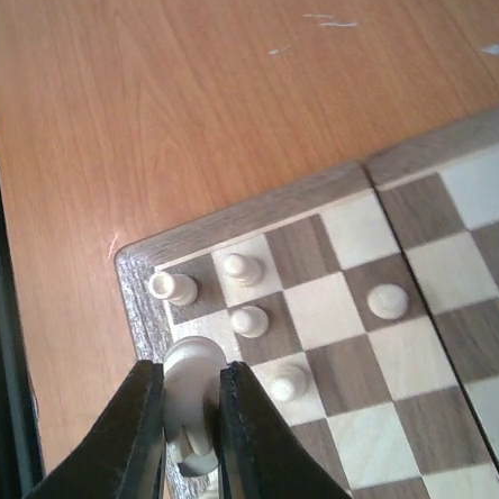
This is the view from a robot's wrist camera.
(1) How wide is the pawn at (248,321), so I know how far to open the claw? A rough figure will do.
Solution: 19 mm
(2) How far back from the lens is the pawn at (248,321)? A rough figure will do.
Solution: 209 mm
